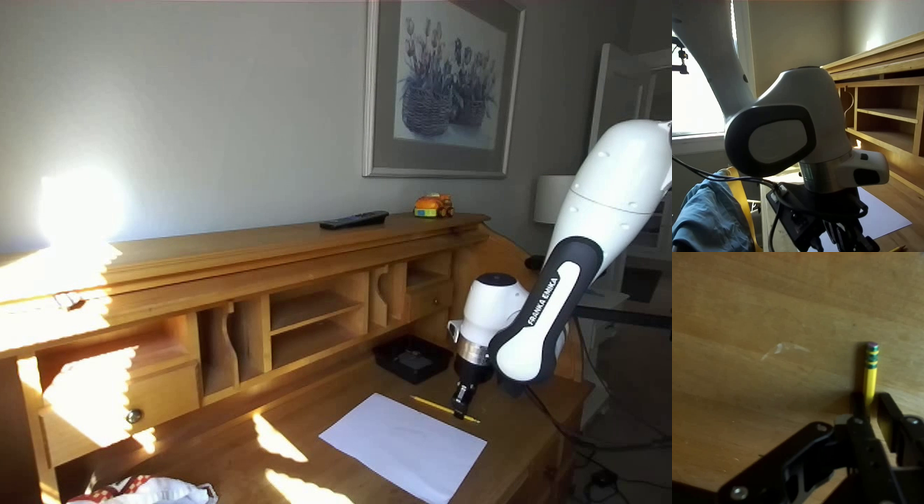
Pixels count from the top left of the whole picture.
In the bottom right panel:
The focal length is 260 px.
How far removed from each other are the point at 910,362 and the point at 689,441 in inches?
7.33

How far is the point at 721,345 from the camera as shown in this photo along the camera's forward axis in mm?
171

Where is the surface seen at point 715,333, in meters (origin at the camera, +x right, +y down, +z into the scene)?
(-0.051, -0.028, 0.167)

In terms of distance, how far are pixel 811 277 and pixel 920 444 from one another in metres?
0.098

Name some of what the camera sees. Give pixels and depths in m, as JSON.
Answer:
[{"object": "pencil", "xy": [870, 379], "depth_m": 0.153}]

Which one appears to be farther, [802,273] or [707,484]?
[707,484]

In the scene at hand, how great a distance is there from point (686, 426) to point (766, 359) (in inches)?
3.87

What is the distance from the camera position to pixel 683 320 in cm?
16.8

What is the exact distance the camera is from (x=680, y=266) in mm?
151

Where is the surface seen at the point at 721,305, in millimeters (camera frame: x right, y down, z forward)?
(-44, -42, 157)

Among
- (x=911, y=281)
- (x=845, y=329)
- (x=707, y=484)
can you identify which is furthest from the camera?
(x=707, y=484)

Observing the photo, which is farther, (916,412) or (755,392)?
(755,392)

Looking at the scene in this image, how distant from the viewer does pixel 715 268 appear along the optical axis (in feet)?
0.481

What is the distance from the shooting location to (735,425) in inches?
8.07

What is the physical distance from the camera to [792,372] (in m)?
0.169

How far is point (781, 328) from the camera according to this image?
0.510 feet

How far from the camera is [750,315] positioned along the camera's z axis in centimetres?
15.6

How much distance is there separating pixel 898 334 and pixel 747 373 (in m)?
0.100
